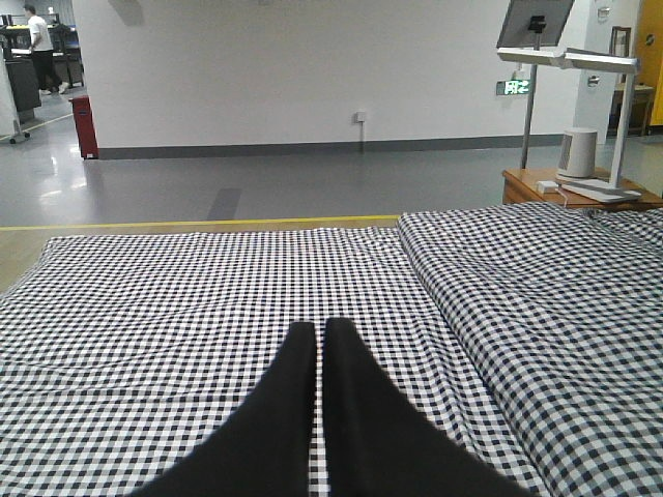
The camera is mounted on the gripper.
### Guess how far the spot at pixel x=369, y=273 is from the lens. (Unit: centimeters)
The depth of the spot at pixel x=369, y=273 is 120.2 cm.

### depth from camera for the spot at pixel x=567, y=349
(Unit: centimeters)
The spot at pixel x=567, y=349 appears at a camera distance of 79.0 cm.

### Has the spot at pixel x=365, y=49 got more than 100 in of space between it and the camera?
yes

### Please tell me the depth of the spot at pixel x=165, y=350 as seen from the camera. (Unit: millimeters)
From where the picture was taken, the spot at pixel x=165, y=350 is about 926 mm away.

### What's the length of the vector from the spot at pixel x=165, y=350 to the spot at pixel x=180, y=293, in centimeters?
Taking depth into account, the spot at pixel x=165, y=350 and the spot at pixel x=180, y=293 are 21.8 cm apart.

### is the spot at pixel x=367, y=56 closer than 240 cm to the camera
no

